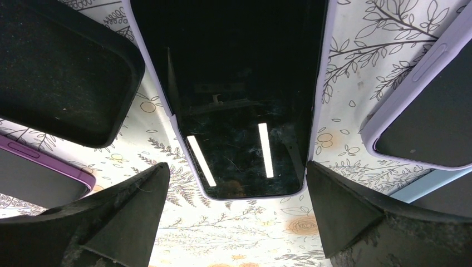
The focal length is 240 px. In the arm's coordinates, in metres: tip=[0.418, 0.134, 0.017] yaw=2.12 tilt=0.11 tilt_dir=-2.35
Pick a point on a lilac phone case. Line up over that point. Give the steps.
Lilac phone case: pixel (456, 36)
Going straight down, the gripper lands at: (237, 161)
Offset right in the image ~ 0.087 m
Offset up in the image ~ 0.079 m
Image right, in the arm's axes = (cos(yaw), sin(yaw)) = (cos(2.12), sin(2.12)) = (-0.522, 0.853)
Image up, in the arm's axes = (-sin(yaw), cos(yaw)) = (-0.853, -0.522)
Move = offset right * image right + offset up * image up = 0.087 * (-0.522, 0.853) + 0.079 * (-0.853, -0.522) = (-0.113, 0.033) m
Goal = tip + move = (0.418, 0.134) + (-0.113, 0.033) = (0.305, 0.167) m
Distance to move = sqrt((-0.113)**2 + 0.033**2) = 0.118 m
Lined up to begin with (within 0.02 m)? 0.118 >= 0.02, so no
